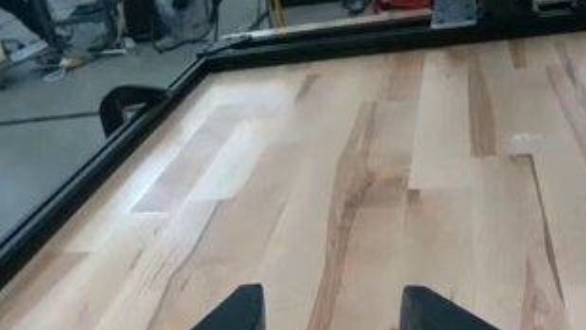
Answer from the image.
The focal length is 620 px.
Find the distance between the spot at pixel (465, 71) and the camera. Use cm. 60.5 centimetres
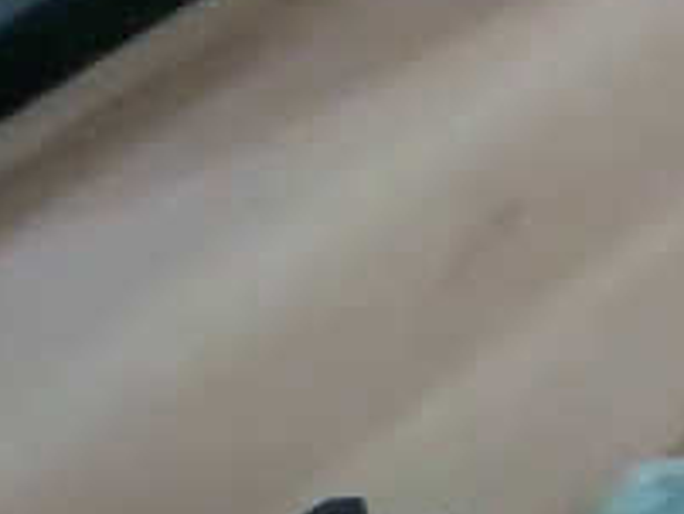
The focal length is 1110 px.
Find the distance between the spot at pixel (532, 280) and the camera. Use cm. 19.3 centimetres
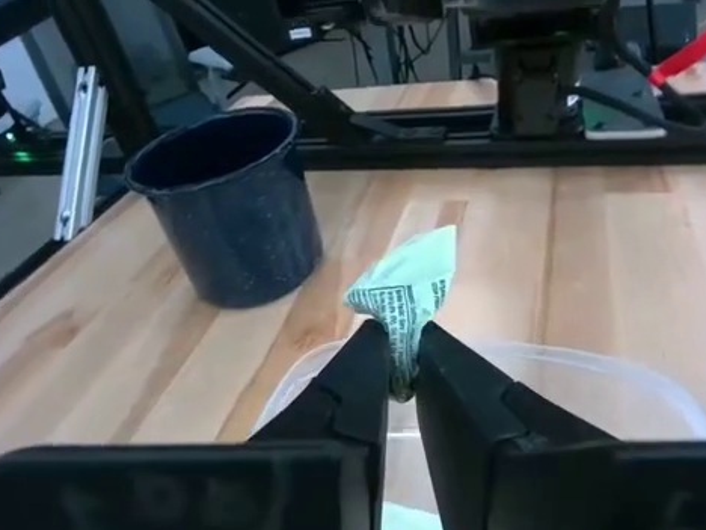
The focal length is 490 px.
Find the distance between the spot at pixel (116, 313) and the camera. Use cm. 32.0 centimetres
